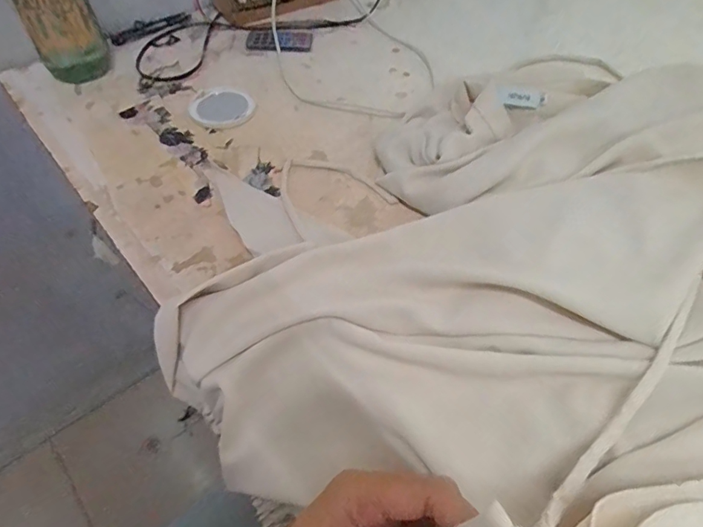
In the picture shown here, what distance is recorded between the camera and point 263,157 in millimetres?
488

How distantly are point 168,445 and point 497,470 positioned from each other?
3.136 ft

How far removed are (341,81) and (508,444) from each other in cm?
45.1

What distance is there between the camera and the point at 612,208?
36.1cm

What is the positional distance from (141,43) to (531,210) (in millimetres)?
547

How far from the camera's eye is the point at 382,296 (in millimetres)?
348

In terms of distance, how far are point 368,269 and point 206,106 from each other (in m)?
0.306

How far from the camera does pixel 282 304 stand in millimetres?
350

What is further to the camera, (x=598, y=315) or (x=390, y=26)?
(x=390, y=26)

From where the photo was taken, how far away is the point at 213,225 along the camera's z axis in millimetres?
434

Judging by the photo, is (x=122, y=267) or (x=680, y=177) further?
(x=122, y=267)

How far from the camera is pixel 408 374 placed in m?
0.319

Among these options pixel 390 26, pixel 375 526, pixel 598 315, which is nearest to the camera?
pixel 375 526

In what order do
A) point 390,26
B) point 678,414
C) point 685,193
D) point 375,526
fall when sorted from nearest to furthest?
1. point 375,526
2. point 678,414
3. point 685,193
4. point 390,26

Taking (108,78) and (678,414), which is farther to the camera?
(108,78)

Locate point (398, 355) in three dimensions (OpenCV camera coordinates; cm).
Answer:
(3.3, 6.4, 32.5)

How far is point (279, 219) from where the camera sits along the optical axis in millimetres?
419

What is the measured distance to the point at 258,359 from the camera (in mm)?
331

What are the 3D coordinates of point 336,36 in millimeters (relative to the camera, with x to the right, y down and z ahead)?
(-20, -306, 631)

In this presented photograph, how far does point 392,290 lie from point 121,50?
50.8cm

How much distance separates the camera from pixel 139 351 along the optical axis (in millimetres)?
1082

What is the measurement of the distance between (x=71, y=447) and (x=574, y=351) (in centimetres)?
111.6

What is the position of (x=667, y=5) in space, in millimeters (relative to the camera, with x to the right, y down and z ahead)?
(490, -400, 727)
